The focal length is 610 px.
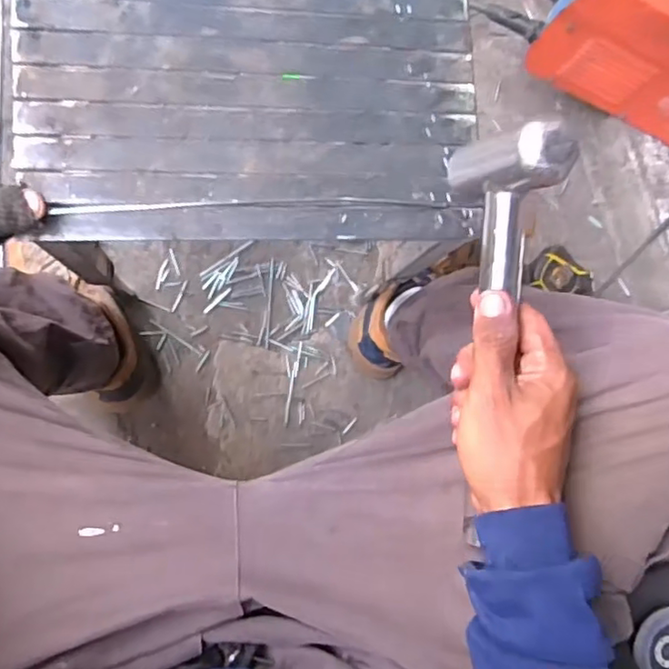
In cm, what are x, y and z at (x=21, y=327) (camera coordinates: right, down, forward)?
(-28.6, -0.5, 55.7)

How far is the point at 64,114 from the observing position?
44.2 cm

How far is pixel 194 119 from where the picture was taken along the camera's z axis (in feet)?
1.506

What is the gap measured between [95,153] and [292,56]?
0.538ft

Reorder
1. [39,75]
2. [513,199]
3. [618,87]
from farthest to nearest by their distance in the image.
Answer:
[618,87] > [39,75] > [513,199]

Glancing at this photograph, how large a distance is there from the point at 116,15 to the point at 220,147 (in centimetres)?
12.0

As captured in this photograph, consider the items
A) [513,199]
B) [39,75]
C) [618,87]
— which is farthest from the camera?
[618,87]

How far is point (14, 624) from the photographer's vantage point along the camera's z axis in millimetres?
349

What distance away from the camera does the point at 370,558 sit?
1.311 feet

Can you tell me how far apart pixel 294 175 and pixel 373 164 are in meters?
0.063

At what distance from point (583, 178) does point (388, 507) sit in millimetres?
724

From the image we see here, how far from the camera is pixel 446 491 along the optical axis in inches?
16.36

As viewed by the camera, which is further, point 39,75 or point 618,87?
point 618,87

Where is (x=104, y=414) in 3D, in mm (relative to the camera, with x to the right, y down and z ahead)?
(-299, 105, 788)

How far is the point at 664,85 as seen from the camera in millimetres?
759

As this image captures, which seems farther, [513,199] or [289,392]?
[289,392]

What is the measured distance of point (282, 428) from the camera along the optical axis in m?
0.838

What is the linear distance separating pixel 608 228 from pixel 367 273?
386 millimetres

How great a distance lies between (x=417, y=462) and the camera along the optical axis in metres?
0.423

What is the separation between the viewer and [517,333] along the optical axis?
36.1cm

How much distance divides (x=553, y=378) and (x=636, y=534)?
13.8cm

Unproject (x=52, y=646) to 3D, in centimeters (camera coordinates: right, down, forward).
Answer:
(-16.6, 18.4, 35.3)
